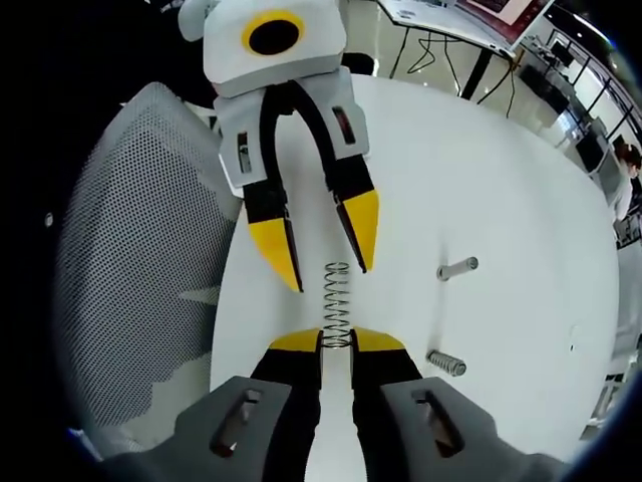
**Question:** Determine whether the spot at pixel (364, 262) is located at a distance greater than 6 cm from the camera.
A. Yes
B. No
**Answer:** A.

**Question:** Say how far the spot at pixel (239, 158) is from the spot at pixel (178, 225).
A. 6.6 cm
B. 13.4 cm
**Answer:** B.

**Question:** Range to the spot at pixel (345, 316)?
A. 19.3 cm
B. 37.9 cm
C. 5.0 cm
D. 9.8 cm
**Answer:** A.

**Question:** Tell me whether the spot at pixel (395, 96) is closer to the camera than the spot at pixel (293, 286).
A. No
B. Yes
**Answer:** A.

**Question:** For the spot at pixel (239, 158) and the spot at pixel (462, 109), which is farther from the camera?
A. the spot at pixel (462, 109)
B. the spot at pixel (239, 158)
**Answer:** A.

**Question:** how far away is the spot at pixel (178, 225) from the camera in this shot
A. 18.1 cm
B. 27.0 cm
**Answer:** A.

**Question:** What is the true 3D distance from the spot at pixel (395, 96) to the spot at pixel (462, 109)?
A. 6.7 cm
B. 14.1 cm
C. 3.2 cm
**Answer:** B.

